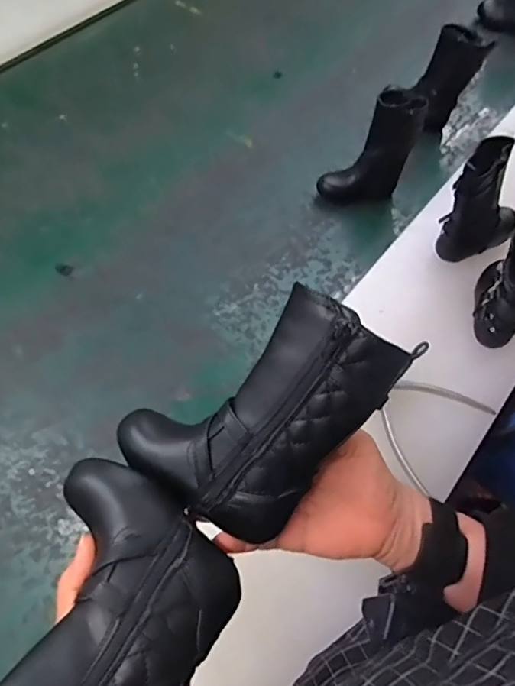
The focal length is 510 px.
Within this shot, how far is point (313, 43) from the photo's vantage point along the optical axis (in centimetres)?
112.7

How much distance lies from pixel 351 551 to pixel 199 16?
1.23m

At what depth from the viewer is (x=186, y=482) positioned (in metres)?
0.34

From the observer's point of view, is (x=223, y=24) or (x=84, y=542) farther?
(x=223, y=24)

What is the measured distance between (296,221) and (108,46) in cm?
58.8

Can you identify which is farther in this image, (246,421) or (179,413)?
(179,413)

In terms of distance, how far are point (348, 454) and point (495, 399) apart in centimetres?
36.0

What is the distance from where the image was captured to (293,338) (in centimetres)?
32.4

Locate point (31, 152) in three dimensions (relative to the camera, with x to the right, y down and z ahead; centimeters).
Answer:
(-41.0, -34.6, 92.3)

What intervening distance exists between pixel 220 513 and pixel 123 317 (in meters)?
0.47

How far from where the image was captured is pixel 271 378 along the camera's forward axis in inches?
12.89

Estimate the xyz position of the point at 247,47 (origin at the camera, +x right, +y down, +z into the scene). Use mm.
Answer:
(-21, -660, 1135)

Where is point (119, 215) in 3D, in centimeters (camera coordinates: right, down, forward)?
(-22.5, -20.7, 82.8)

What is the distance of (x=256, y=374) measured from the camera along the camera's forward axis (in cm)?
33.4

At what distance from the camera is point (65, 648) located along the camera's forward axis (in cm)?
26.3

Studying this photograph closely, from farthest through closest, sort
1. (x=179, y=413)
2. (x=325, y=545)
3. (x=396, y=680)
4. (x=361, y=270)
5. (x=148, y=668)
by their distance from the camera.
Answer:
(x=361, y=270), (x=179, y=413), (x=325, y=545), (x=396, y=680), (x=148, y=668)

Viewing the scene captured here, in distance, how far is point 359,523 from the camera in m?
0.36

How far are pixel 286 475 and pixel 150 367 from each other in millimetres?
417

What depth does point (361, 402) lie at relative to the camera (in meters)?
0.31

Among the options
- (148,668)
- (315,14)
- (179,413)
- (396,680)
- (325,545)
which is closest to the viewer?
(148,668)

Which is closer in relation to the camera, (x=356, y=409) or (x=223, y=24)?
(x=356, y=409)

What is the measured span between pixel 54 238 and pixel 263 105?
0.52 m

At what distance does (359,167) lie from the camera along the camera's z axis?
828mm
